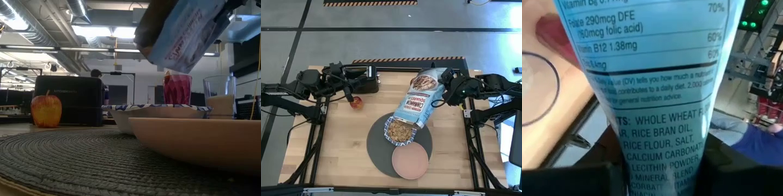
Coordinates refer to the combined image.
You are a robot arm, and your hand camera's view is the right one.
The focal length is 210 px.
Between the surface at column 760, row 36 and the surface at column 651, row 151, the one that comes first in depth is the surface at column 651, row 151.
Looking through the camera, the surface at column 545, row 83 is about 25.0 centimeters away.
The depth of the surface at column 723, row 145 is 7.3 centimeters.
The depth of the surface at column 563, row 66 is 39.7 centimeters.
